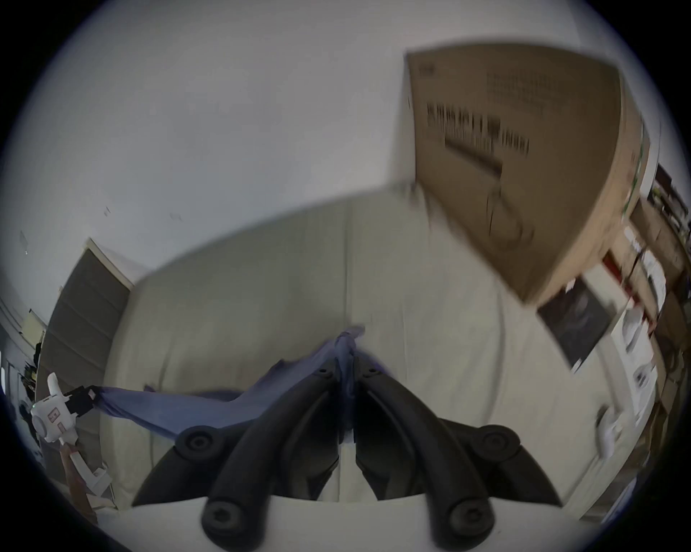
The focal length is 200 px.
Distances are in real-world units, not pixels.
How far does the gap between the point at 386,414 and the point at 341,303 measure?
13.30 inches

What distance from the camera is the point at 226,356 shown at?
362mm

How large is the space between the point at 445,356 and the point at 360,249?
303 mm

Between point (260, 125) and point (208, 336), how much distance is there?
0.60m

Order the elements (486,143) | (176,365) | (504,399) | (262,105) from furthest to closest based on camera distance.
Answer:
1. (262,105)
2. (176,365)
3. (486,143)
4. (504,399)

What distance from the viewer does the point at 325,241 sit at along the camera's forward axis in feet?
1.74

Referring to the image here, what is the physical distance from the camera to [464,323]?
324mm

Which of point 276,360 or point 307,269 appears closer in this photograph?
point 276,360

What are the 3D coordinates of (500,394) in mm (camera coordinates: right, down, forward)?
(251, 191, 230)

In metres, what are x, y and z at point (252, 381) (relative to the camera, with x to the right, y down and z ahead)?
(-0.172, 0.195, 0.323)

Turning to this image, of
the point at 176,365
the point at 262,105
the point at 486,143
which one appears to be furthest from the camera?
the point at 262,105

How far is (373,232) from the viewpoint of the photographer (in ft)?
1.71

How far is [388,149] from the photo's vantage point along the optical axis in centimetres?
60.6

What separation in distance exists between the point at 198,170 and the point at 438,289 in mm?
780

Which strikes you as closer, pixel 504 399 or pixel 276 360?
pixel 504 399

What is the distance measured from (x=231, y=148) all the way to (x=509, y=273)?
0.82 metres

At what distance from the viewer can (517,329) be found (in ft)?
0.94

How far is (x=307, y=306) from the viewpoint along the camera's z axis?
0.41 meters

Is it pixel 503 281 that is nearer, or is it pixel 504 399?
pixel 504 399

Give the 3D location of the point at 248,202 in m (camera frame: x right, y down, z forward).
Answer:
(-0.346, -0.263, 0.648)

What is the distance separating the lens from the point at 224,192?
59.1 cm

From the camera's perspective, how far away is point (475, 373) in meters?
0.27

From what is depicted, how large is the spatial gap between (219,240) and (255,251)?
0.22 m
